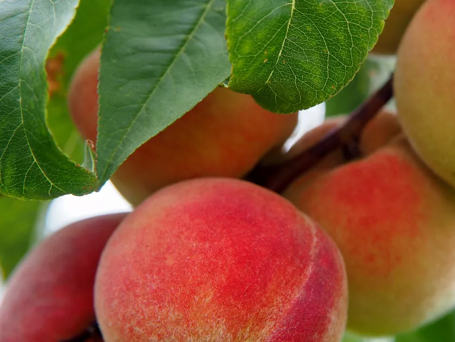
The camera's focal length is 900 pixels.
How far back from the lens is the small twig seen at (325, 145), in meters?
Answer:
~0.273m.
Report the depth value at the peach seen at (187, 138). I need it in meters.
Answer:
~0.245m.
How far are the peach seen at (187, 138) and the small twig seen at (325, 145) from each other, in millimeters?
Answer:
~47mm.
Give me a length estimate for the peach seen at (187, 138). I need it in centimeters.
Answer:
~5.8cm.
